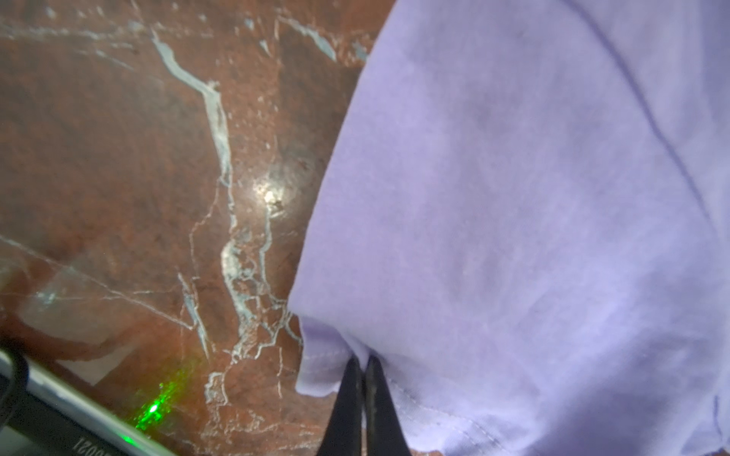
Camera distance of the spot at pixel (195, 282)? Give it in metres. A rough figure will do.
0.09m
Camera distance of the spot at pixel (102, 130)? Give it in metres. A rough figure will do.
0.07m
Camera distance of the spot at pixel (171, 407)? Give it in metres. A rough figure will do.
0.11m
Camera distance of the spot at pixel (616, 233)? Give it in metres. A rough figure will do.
0.07m
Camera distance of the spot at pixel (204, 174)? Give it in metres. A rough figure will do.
0.08m
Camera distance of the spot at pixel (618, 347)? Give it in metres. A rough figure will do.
0.09m
